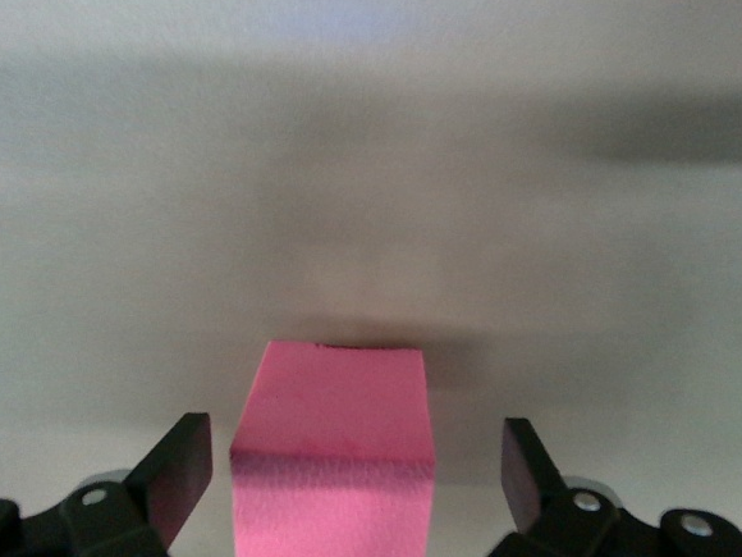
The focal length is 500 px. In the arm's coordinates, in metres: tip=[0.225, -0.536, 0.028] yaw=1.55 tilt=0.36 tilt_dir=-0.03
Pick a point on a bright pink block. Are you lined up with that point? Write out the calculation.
Bright pink block: pixel (334, 391)
Where the gripper would land: (358, 442)
Gap right in the picture ≈ -0.007 m
Gap up in the picture ≈ 0.015 m
Picture right, in the arm's axes = (cos(yaw), sin(yaw)) = (cos(1.55), sin(1.55)) = (0.021, 1.000)
Picture up, in the arm's axes = (-sin(yaw), cos(yaw)) = (-1.000, 0.021)
Move = gap right × picture right + gap up × picture up = -0.007 × (0.021, 1.000) + 0.015 × (-1.000, 0.021) = (-0.015, -0.007) m
Goal = tip + move = (0.225, -0.536) + (-0.015, -0.007) = (0.210, -0.543) m
Distance to move = √((-0.015)² + (-0.007)²) = 0.017 m
Lined up (within 0.02 m)? 0.017 < 0.02, so yes
